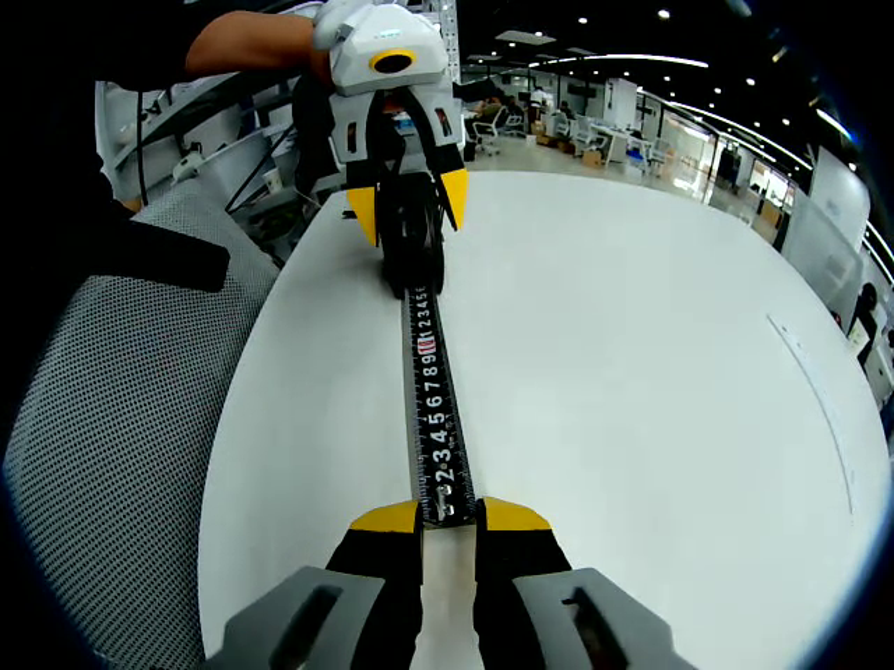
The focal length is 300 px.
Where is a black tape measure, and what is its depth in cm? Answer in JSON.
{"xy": [442, 461], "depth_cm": 12.9}
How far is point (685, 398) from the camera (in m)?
0.153
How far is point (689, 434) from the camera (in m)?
0.137
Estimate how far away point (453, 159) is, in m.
0.189
